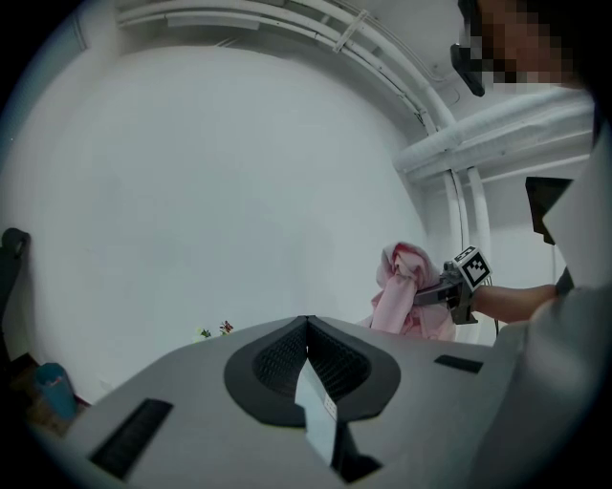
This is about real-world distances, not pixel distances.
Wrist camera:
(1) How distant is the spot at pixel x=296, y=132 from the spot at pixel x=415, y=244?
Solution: 1.138 m.
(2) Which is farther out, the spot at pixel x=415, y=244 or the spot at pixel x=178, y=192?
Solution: The spot at pixel x=415, y=244.
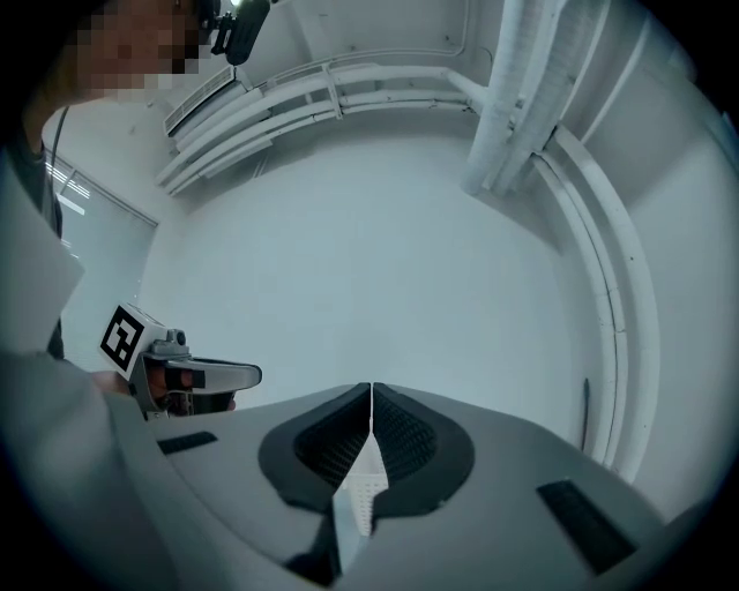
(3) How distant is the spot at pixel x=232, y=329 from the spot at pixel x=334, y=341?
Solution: 0.686 m.
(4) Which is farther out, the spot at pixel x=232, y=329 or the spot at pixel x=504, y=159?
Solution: The spot at pixel x=232, y=329.
